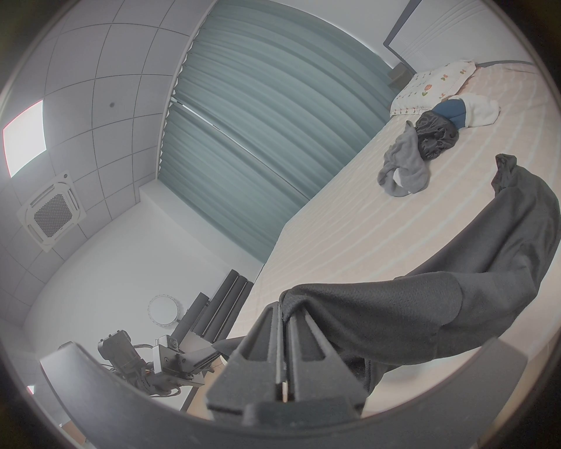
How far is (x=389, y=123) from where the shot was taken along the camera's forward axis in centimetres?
83.6

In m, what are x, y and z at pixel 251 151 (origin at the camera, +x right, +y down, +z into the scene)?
(-0.350, -0.890, 1.722)

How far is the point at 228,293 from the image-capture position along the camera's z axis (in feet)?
7.399

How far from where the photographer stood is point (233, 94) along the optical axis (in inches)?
53.48

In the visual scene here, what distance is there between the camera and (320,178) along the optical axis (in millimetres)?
1669

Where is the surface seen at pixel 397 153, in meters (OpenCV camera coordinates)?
(0.382, -0.233, 0.388)

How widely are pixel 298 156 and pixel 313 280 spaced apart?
4.729ft

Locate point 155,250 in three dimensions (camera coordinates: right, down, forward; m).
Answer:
(-2.196, 0.461, 2.167)

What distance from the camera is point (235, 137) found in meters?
1.668

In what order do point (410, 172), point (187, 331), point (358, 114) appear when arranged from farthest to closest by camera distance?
point (187, 331) → point (358, 114) → point (410, 172)

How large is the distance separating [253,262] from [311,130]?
2369 millimetres

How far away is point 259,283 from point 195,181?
2.058 metres

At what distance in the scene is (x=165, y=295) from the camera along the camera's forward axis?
1.917 metres

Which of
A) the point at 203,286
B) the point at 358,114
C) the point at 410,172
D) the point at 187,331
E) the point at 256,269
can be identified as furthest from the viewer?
the point at 256,269

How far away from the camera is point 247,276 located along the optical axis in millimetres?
2602

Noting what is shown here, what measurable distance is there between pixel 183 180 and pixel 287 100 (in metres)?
2.111

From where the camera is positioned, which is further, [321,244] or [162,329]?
[162,329]

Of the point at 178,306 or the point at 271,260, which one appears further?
the point at 178,306

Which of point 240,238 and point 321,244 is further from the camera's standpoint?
point 240,238

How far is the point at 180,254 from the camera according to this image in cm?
239.3

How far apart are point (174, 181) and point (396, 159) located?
314.4 centimetres

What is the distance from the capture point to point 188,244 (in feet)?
8.321

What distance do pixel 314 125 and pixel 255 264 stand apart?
244.2cm
